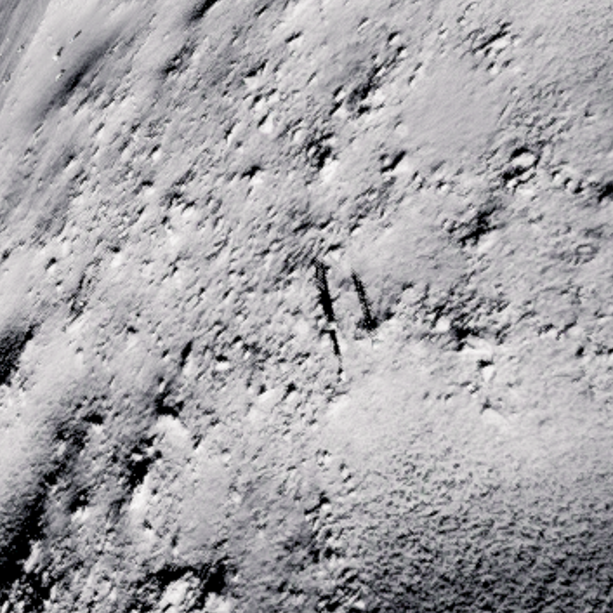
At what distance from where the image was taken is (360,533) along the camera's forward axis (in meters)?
1.52

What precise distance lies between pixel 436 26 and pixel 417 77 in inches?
7.2

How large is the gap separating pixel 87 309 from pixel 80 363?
0.85ft

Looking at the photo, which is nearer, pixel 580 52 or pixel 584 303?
pixel 584 303

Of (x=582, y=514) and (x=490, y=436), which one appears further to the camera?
(x=490, y=436)

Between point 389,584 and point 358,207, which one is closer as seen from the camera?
point 389,584

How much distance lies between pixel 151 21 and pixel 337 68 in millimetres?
1778

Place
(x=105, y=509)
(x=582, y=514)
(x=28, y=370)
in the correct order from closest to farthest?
(x=582, y=514), (x=105, y=509), (x=28, y=370)

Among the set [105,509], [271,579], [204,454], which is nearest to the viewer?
[271,579]

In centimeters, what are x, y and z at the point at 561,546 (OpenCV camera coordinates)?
(49, 46, 125)

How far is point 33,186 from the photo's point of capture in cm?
347

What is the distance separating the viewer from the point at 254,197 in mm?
2072

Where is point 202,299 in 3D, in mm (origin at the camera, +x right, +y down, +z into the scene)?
(-405, -35, 2112)

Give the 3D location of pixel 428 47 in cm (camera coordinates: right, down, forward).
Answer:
(39, -84, 173)

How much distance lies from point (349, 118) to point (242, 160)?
0.52 meters

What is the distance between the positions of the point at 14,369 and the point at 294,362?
75.6 inches

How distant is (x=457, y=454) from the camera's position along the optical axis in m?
1.41

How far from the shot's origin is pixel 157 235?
241 centimetres

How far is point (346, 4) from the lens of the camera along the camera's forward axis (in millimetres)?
2015

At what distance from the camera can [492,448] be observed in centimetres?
137

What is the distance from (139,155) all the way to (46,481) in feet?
5.14

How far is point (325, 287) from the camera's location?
1.76m

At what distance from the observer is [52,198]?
127 inches
